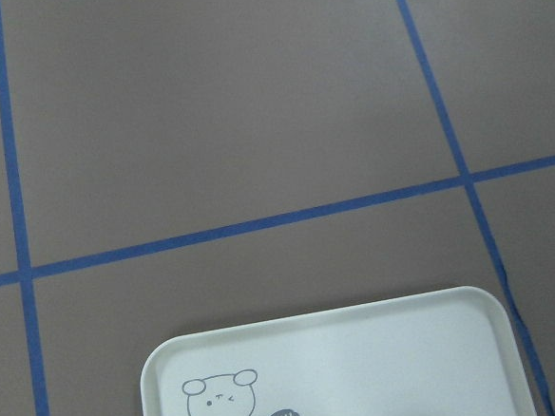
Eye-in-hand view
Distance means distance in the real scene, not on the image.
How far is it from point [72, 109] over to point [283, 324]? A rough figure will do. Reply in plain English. Point [283, 324] lies at a distance from point [72, 109] of about 27 centimetres.
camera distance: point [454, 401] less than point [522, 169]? yep
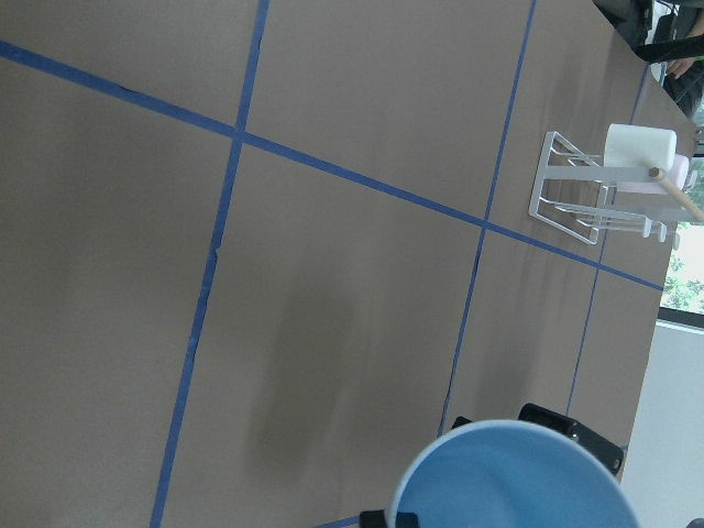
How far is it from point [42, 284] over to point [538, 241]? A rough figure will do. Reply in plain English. Point [538, 241] lies at a distance from point [42, 284] of about 69 centimetres.
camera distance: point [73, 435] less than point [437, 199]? yep
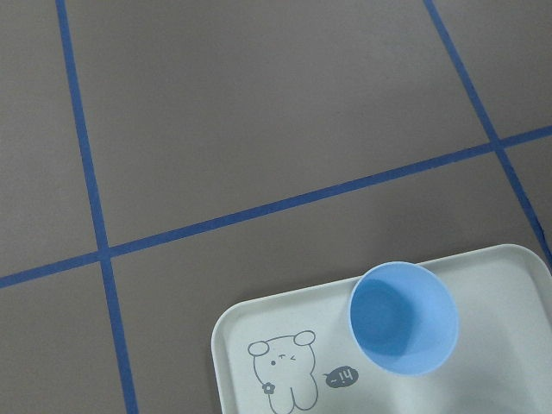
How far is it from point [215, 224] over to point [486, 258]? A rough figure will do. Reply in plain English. Point [486, 258] lies at a distance from point [215, 224] of about 26 centimetres.
